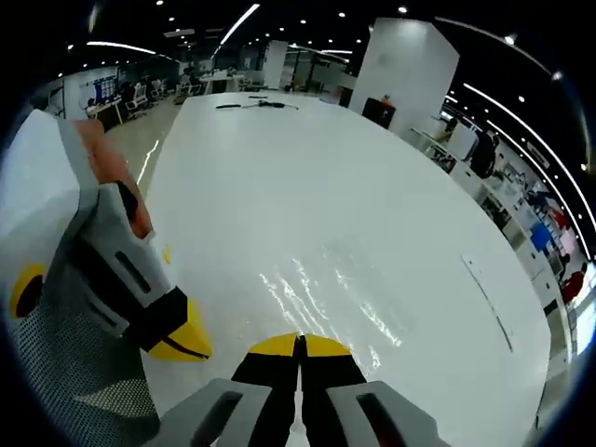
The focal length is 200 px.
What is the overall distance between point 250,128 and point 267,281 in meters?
0.538

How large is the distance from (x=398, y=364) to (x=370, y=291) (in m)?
0.107

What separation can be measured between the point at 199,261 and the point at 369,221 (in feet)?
0.929

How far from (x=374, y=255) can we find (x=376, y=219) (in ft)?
0.309

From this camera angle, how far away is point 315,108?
1.000 metres

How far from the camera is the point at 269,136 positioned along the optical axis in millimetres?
523

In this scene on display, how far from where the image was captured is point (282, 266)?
0.793ft

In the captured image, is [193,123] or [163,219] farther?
[193,123]

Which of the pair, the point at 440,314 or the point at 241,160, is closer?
the point at 440,314

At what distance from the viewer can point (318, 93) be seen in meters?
4.177

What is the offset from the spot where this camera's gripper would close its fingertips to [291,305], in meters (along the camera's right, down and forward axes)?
(-0.021, 0.021, 0.082)

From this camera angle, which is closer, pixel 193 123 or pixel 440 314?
pixel 440 314

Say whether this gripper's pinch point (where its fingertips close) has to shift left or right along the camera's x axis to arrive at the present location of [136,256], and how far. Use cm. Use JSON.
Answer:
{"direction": "left", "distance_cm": 8.9}

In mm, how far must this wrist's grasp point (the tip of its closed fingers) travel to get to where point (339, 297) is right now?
108

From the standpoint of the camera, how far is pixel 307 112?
0.869 meters

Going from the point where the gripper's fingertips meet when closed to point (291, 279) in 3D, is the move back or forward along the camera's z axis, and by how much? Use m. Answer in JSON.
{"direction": "forward", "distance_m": 0.104}

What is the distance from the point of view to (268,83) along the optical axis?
12.291ft

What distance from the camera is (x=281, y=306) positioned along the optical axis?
0.677ft

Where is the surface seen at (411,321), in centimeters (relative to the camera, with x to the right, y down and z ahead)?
(15.2, 11.5, 21.8)

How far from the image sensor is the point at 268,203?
1.034 feet

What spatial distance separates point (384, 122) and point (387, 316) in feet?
7.736

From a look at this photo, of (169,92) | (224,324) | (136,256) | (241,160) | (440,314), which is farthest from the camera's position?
(169,92)

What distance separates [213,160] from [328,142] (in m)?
0.367

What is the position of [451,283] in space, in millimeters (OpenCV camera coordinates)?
(284, 86, 278)

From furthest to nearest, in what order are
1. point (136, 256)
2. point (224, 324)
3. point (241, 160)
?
1. point (241, 160)
2. point (224, 324)
3. point (136, 256)

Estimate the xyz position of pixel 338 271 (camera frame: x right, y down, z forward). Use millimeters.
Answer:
(52, 45, 253)

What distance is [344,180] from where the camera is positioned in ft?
1.380
